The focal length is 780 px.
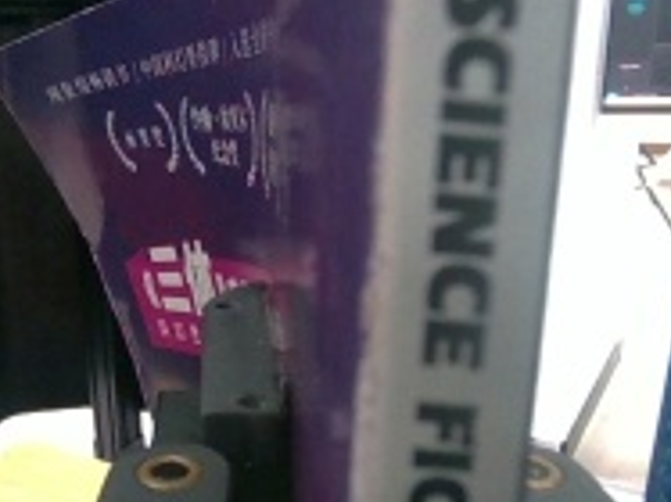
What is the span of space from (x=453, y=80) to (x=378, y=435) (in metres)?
0.021

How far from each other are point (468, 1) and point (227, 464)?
48 millimetres

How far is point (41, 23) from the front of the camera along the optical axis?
1.455 m

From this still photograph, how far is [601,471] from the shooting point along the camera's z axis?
1769 millimetres

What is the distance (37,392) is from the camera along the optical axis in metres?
1.612

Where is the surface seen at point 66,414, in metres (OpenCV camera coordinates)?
(-0.599, 0.363, 1.661)

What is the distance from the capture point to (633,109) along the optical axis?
5.502ft

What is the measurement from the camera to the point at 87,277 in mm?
1582

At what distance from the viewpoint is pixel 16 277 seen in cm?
152.6

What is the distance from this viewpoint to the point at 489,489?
47 mm

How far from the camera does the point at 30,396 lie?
160.7cm

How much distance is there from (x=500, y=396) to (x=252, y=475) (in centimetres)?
4.0

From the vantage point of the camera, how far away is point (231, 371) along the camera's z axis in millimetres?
87

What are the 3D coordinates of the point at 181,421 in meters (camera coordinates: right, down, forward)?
(-0.018, 0.019, 0.087)

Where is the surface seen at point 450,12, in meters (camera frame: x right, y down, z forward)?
(0.006, -0.012, 0.043)
